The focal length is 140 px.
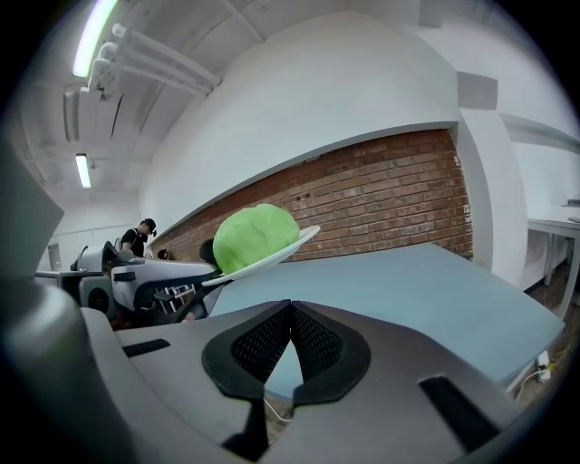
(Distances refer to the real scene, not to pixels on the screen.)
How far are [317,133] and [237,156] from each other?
61.2 centimetres

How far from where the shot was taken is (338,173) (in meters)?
0.786

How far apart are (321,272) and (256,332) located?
0.640 metres

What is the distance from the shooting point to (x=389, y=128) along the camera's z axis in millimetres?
521

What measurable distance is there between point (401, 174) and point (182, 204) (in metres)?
2.072

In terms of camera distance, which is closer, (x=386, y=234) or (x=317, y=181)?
(x=386, y=234)

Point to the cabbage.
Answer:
[256, 235]

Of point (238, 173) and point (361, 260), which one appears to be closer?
point (361, 260)

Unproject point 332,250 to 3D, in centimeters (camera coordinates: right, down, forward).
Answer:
(26.4, 12.0, 86.4)

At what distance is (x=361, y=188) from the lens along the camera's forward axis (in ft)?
2.440

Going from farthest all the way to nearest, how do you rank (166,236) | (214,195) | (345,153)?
1. (166,236)
2. (214,195)
3. (345,153)

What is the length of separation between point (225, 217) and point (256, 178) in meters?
0.541

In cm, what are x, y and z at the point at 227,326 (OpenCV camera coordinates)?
(-3.6, 5.3, 6.4)

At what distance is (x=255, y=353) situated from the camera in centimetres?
6.3

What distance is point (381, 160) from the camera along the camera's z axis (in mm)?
670

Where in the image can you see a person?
(140, 235)

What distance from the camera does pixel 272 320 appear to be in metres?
0.080

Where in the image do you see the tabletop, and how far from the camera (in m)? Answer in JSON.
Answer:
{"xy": [408, 282], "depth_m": 0.354}

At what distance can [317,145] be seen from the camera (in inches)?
27.17

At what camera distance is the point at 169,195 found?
1515mm
